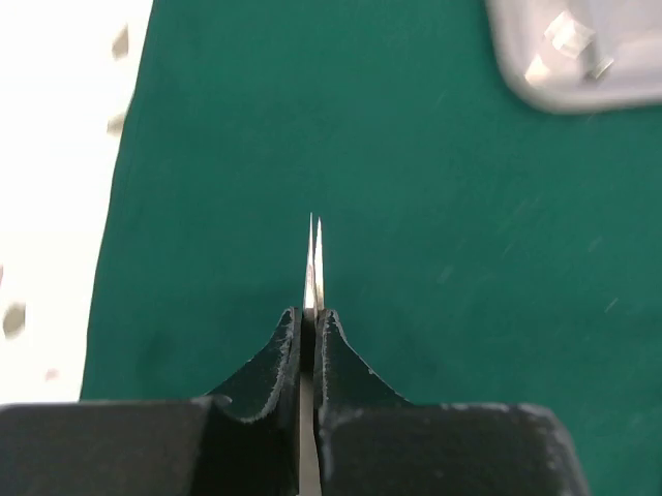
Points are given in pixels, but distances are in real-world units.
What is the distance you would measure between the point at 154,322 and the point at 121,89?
0.12 m

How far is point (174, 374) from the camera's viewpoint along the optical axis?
18.9cm

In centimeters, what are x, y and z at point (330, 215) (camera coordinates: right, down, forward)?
(-0.4, -1.8, 19.8)

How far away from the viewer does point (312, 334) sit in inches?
4.77

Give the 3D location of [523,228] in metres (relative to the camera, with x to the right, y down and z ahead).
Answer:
(0.092, -0.011, 0.199)

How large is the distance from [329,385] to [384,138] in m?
0.15

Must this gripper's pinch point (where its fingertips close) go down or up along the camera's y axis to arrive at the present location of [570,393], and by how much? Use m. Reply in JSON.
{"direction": "down", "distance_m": 0.044}

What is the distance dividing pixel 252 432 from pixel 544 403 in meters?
0.19

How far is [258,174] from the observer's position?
0.657ft

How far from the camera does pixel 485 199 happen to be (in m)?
0.20

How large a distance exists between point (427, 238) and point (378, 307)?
4.2 centimetres

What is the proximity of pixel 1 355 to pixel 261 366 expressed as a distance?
180mm

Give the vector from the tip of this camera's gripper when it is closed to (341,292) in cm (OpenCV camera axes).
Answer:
(1.0, -0.4, 4.5)

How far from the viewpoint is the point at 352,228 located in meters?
0.20

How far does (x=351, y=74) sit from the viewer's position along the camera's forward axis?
0.684 ft

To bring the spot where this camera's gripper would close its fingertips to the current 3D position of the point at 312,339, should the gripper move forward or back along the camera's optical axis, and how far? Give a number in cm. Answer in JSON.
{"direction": "back", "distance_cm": 3.6}

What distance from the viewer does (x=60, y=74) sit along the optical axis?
21.1cm

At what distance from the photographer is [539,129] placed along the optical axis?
0.675 feet

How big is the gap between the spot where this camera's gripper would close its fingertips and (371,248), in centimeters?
6.0

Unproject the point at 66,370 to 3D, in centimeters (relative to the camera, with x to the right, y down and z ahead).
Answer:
(-13.2, 5.8, 19.4)

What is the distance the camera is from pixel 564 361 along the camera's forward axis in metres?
0.19

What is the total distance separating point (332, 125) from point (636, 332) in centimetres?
18.1
